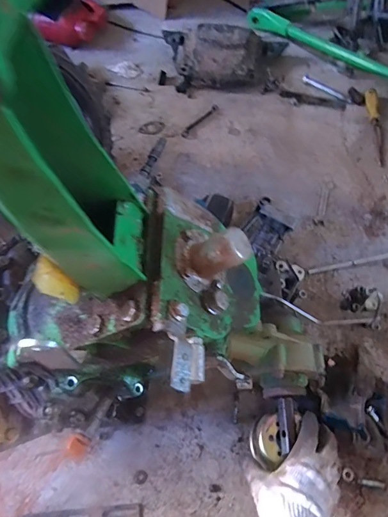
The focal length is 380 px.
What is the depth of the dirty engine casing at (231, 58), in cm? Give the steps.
Edges: (172, 56), (284, 49)
Physical size across the view ≈ 32.5 cm
Size in pixels = √((284 − 172)² + (56 − 49)²) = 112 px
Distance = focal length × physical size ÷ size in pixels = 380 × 32.5 ÷ 112 = 110.3 cm
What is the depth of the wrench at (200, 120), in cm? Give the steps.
Edges: (182, 136), (217, 105)
Physical size across the view ≈ 12.5 cm
Size in pixels = √((217 − 182)² + (136 − 105)²) = 47 px
Distance = focal length × physical size ÷ size in pixels = 380 × 12.5 ÷ 47 = 101.1 cm
